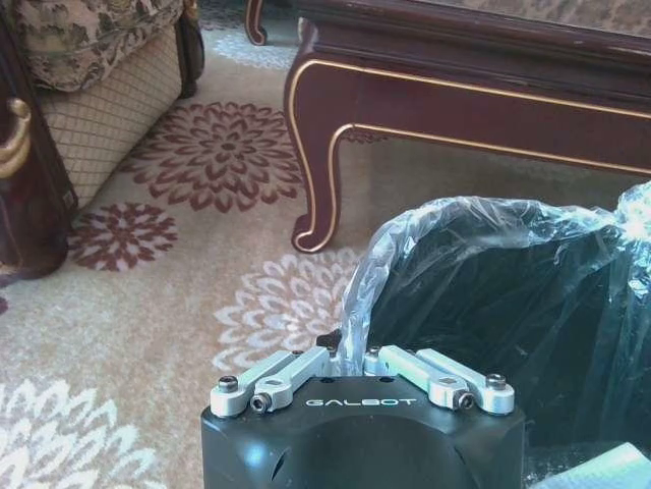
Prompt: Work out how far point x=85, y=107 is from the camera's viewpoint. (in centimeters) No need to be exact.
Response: Somewhere near 78 centimeters.

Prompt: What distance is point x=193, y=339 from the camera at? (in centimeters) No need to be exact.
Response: Roughly 69 centimeters from the viewpoint.

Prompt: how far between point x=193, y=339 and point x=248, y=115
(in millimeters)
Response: About 843 millimeters, straight-line.

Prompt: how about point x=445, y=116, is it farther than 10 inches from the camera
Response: Yes.

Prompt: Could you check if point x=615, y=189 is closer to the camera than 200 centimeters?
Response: Yes.

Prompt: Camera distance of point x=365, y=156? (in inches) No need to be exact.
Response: About 47 inches.

